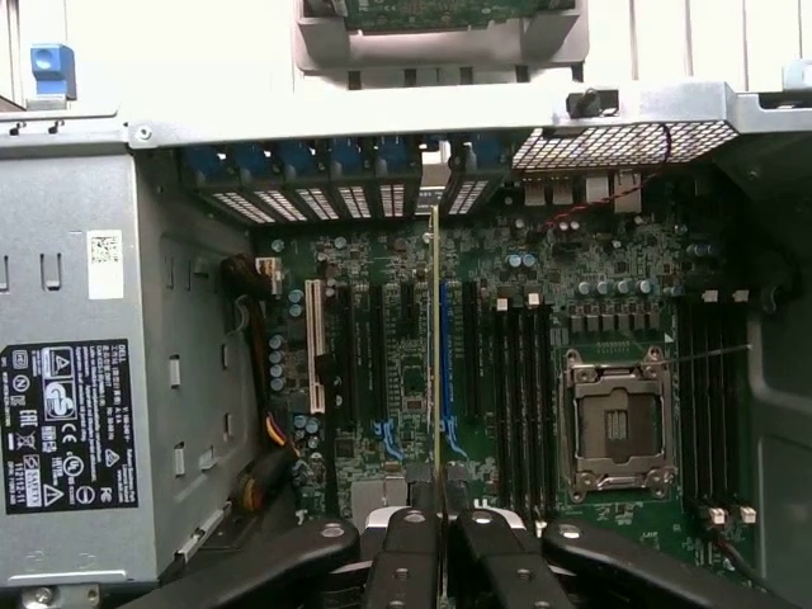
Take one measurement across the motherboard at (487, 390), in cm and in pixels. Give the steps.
True span ≈ 31.2 cm
Edges: (274, 406), (743, 373)
Apparent span = √((743 - 274)² + (406 - 373)²) = 470 px
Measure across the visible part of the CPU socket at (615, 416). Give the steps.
True span ≈ 8.2 cm
Edges: (613, 364), (620, 489)
Apparent span = √((620 - 613)² + (489 - 364)²) = 125 px
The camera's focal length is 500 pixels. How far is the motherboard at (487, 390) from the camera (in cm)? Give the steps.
Distance from the camera = focal length · true span / apparent span = 500 · 31.2 / 470 = 33.2 cm
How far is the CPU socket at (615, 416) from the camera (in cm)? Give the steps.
Distance from the camera = focal length · true span / apparent span = 500 · 8.2 / 125 = 32.8 cm
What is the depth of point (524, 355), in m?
0.330
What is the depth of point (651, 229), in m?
0.333
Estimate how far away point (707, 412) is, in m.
0.331
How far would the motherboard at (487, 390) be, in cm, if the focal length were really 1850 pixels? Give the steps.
Distance from the camera = focal length · true span / apparent span = 1850 · 31.2 / 470 = 122.8 cm
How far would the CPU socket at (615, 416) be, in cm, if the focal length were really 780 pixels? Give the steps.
Distance from the camera = focal length · true span / apparent span = 780 · 8.2 / 125 = 51.2 cm
